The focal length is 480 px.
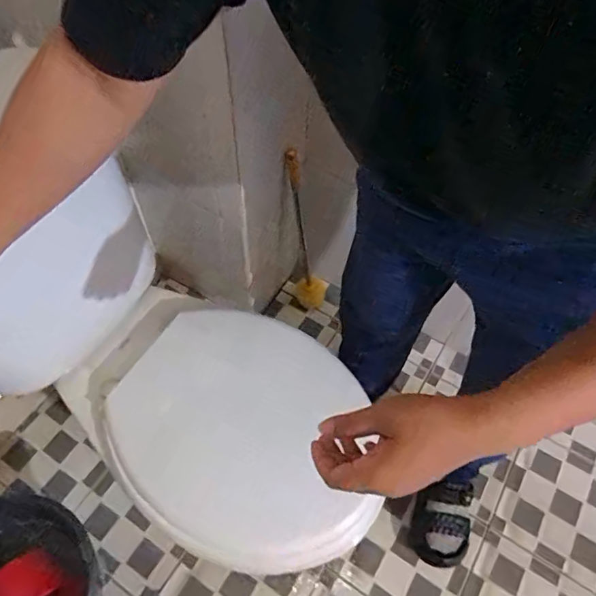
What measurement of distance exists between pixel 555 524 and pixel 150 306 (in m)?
0.916

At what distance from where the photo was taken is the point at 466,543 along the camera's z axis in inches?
36.10

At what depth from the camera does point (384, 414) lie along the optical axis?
338 millimetres

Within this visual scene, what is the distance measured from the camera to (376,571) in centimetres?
92.9

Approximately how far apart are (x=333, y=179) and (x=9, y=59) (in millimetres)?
599

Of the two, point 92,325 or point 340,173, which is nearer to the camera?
point 92,325

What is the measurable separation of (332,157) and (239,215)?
0.784 ft

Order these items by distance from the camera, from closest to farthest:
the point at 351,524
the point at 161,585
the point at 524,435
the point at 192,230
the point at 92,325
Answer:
the point at 524,435 < the point at 351,524 < the point at 92,325 < the point at 161,585 < the point at 192,230

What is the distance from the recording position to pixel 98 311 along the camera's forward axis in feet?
2.414

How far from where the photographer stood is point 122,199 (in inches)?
27.65

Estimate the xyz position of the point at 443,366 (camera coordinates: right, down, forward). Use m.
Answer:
(0.353, 0.166, 1.157)

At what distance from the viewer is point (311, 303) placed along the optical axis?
49.23 inches

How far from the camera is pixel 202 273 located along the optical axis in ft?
4.134

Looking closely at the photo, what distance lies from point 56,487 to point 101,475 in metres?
0.091

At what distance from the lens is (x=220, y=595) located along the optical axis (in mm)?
906

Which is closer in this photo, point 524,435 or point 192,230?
point 524,435

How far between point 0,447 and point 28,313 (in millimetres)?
553

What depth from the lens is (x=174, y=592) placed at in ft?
3.006

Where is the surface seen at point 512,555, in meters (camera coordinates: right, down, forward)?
(0.426, 0.511, 0.943)

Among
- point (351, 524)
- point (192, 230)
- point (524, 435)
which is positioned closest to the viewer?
point (524, 435)

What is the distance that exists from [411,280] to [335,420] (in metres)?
0.312

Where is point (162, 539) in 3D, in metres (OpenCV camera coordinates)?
(-0.273, 0.488, 0.962)

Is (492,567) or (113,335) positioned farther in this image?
(492,567)
